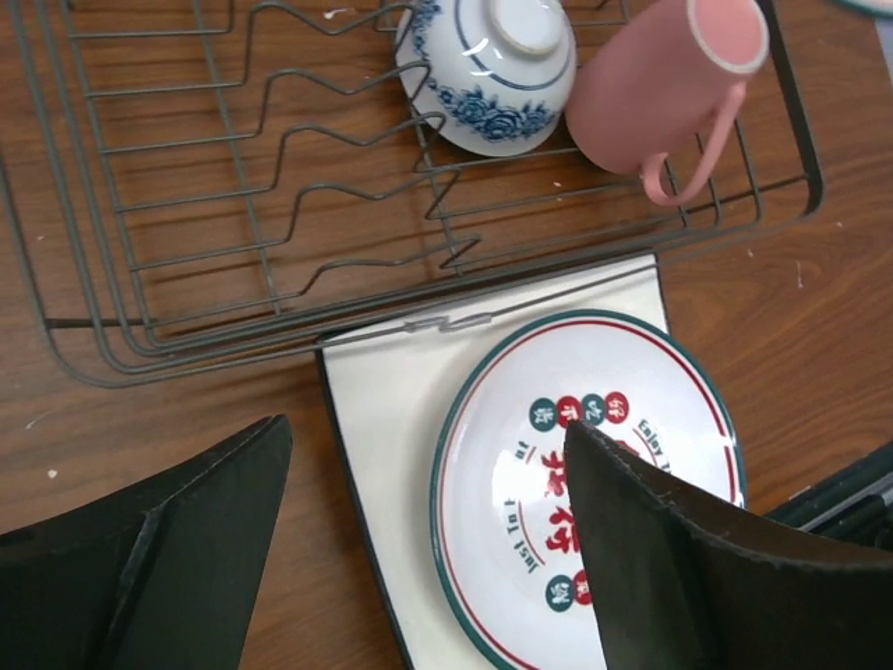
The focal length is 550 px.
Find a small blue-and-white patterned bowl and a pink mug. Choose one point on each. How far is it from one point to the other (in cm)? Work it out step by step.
Small blue-and-white patterned bowl: at (500, 56), depth ~ 30.0 cm
Pink mug: at (677, 69), depth ~ 29.6 cm
Offset across the image ~ 9.8 cm
Depth offset = 30.0 - 29.6 = 0.4 cm
Distance = sqrt(offset across the image**2 + depth offset**2) = sqrt(9.8**2 + 0.4**2) = 9.8 cm
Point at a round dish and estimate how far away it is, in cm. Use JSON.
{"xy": [603, 369], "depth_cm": 31.3}
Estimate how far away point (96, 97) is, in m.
0.286
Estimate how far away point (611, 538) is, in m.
0.106
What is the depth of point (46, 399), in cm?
26.6
